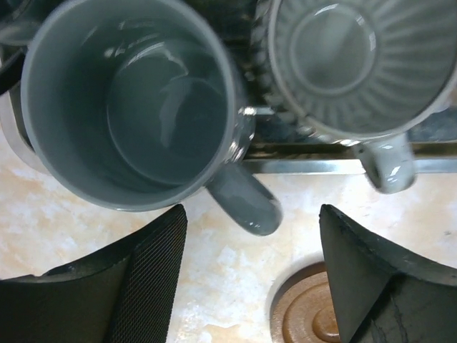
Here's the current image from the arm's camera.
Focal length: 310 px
If the grey-blue cup @ <126, 100> and the ribbed grey cup @ <367, 64> are sorted by x with reverse=True, which ends up last, the grey-blue cup @ <126, 100> or the ribbed grey cup @ <367, 64>?
the grey-blue cup
Suppose the ribbed grey cup @ <367, 64> got nudged directly away from the grey-blue cup @ <126, 100>. Would it move to the left or right in the image?
right
A hand reaching in from which edge of the photo is less likely to knock the metal tray @ <445, 165>, left or right?
left
